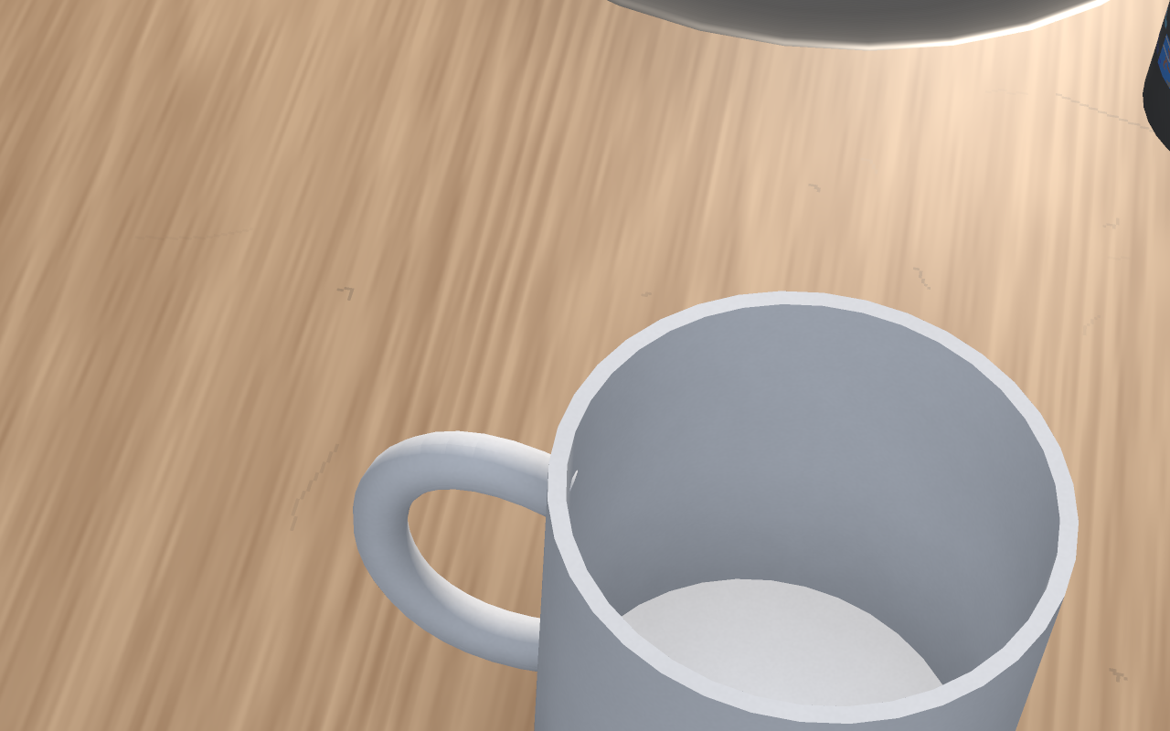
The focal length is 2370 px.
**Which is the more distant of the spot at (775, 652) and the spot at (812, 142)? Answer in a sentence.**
The farther one is the spot at (812, 142).

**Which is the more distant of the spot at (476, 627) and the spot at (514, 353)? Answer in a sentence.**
The farther one is the spot at (514, 353).

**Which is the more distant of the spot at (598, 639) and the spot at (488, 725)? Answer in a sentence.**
The farther one is the spot at (488, 725).

